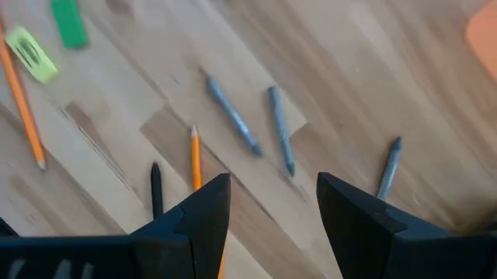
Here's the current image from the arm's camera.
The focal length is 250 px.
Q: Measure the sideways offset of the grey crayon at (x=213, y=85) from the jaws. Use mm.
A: 49 left
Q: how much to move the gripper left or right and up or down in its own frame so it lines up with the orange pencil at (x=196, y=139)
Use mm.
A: 66 left and 30 down
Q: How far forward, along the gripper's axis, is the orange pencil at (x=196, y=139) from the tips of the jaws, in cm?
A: 13.2
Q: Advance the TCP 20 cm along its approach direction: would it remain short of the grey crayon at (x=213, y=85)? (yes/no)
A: no
